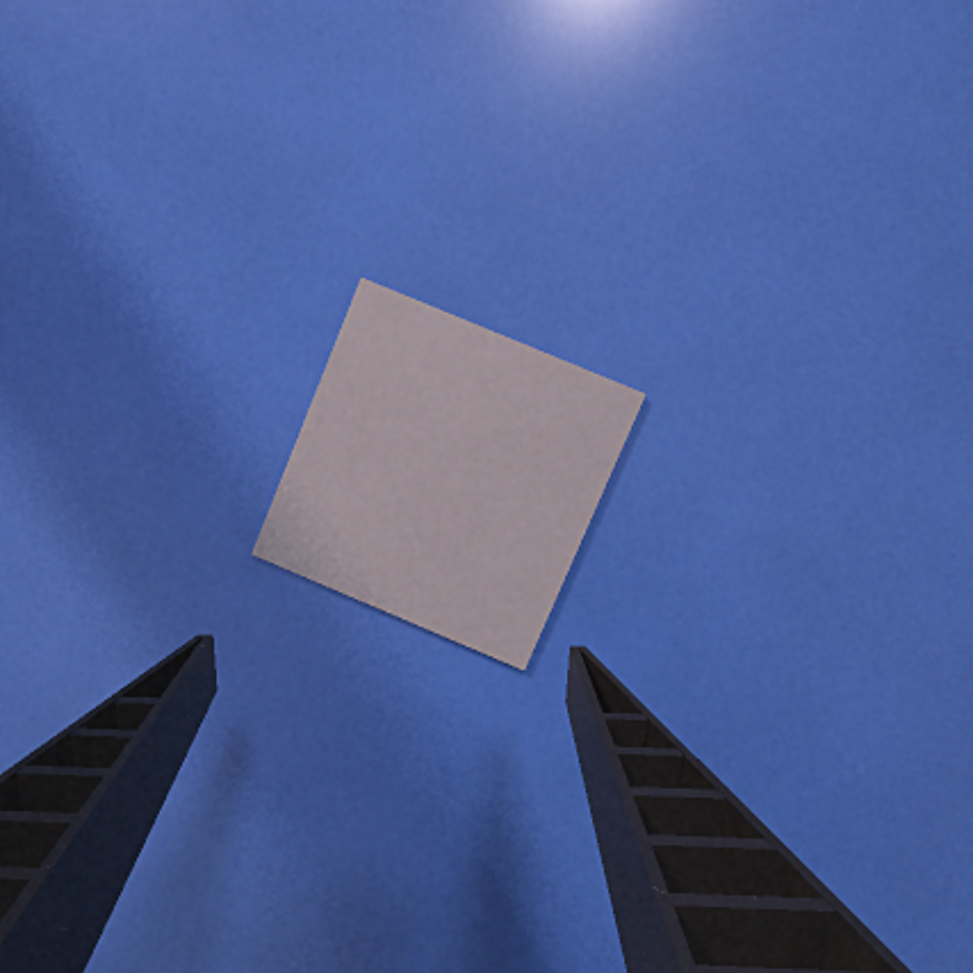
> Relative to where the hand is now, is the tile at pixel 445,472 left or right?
right
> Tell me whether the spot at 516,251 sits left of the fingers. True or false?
false
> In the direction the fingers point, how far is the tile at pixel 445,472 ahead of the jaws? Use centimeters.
around 6.6 cm
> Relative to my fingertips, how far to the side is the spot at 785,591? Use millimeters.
108 mm to the right
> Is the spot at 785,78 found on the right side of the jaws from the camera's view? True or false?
true
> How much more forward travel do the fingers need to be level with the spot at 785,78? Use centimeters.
around 8.8 cm
